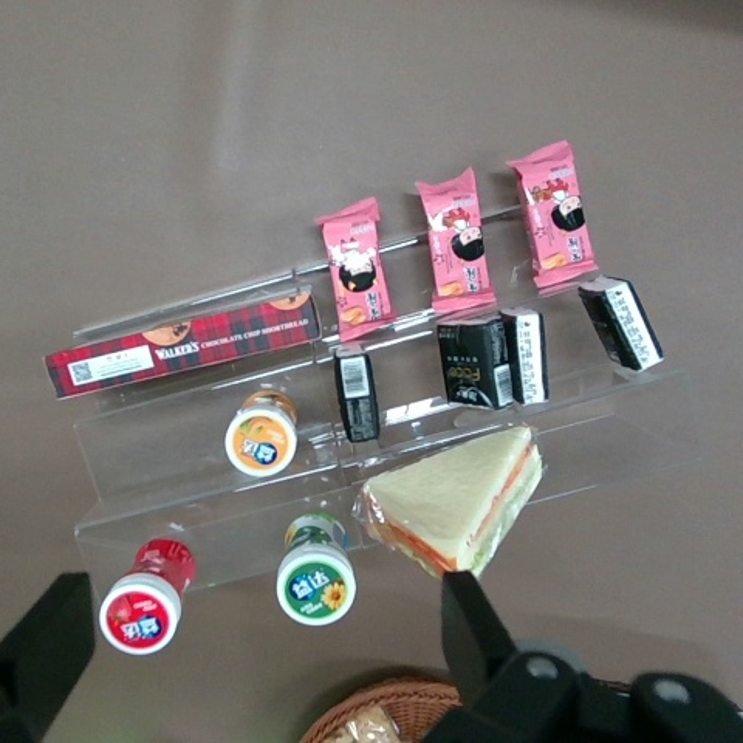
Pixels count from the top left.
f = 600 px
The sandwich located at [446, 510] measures 12.9cm across.
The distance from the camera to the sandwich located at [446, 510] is 40.6cm.
